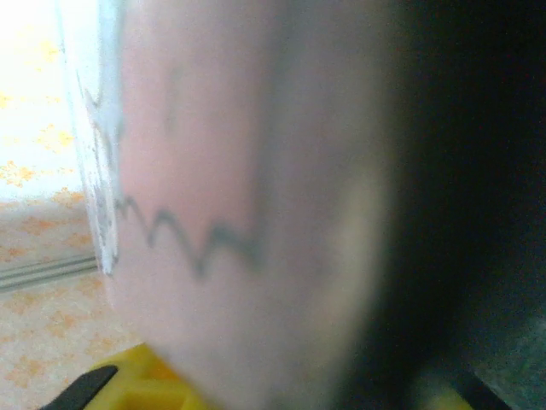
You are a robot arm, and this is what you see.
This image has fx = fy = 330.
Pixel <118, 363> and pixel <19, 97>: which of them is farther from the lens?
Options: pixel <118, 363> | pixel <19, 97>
pixel <19, 97>
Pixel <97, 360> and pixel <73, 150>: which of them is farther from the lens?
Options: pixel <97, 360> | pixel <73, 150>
pixel <97, 360>
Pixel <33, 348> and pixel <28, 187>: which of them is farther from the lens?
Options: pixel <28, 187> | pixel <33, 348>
pixel <33, 348>
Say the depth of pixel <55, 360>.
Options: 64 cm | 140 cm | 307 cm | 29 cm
64 cm
